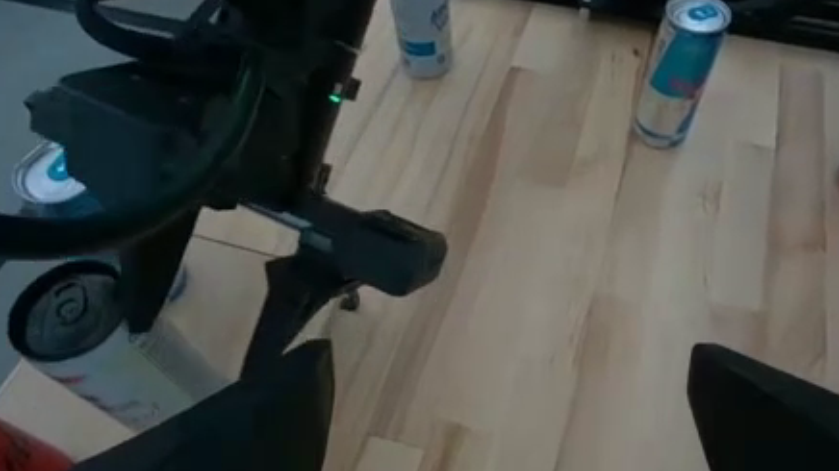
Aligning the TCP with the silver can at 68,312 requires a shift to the left.
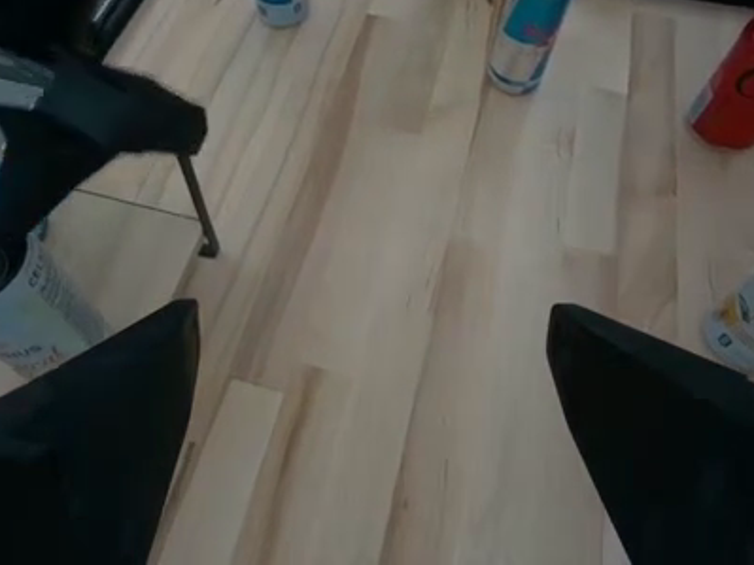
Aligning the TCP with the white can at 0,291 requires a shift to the left.
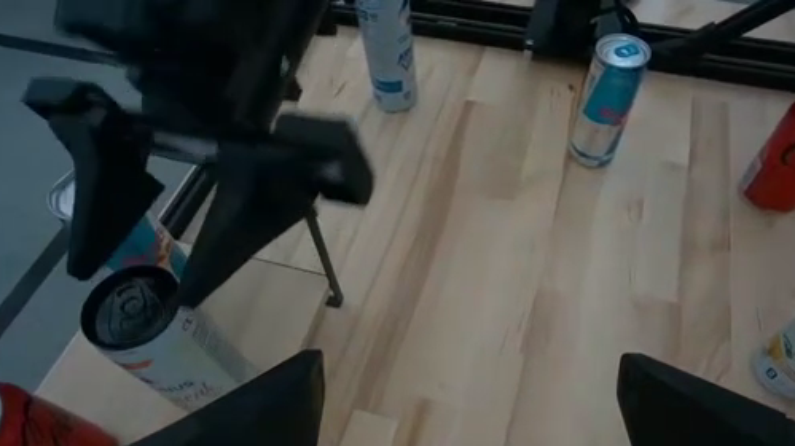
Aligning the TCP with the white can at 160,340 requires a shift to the left.
